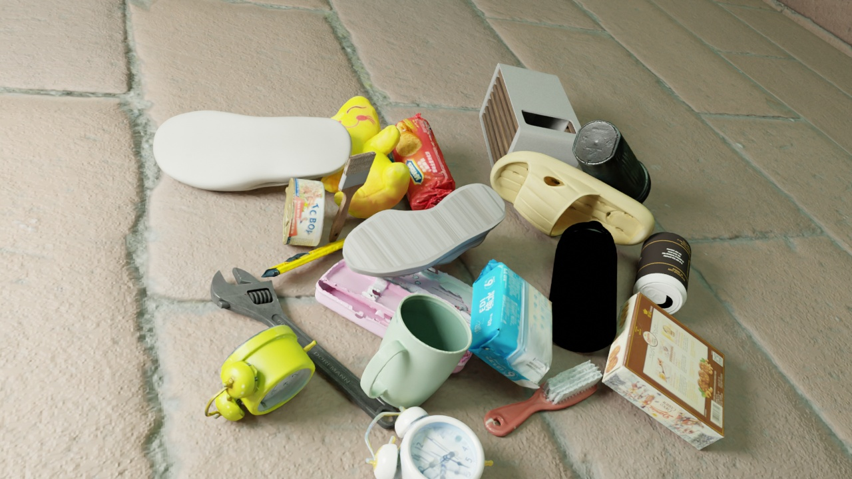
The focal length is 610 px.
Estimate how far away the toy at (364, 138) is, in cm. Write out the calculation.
Edges: (364, 97), (364, 218)
Physical size across the line of sight ≈ 17.8 cm
Size in pixels = 218 − 97 = 121 px
Distance = focal length × physical size / size in pixels = 610 × 17.8 / 121 = 89.7 cm
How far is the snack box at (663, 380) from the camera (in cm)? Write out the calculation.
Edges: (612, 342), (724, 423)
Physical size across the line of sight ≈ 17.2 cm
Size in pixels = √((724 − 612)² + (423 − 342)²) = 138 px
Distance = focal length × physical size / size in pixels = 610 × 17.2 / 138 = 76.0 cm
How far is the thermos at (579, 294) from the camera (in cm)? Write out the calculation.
Edges: (584, 222), (582, 353)
Physical size across the line of sight ≈ 17.8 cm
Size in pixels = √((584 − 582)² + (353 − 222)²) = 131 px
Distance = focal length × physical size / size in pixels = 610 × 17.8 / 131 = 82.9 cm
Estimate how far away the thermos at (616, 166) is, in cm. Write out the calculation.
Edges: (573, 140), (650, 183)
Physical size across the line of sight ≈ 14.1 cm
Size in pixels = √((650 − 573)² + (183 − 140)²) = 88 px
Distance = focal length × physical size / size in pixels = 610 × 14.1 / 88 = 97.7 cm
